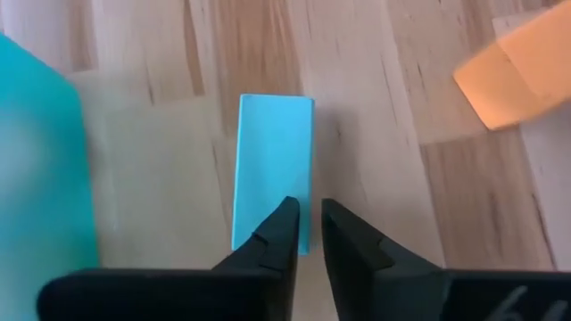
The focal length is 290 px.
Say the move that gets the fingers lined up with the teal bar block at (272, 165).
Left: 1.5 centimetres, up: 2.1 centimetres
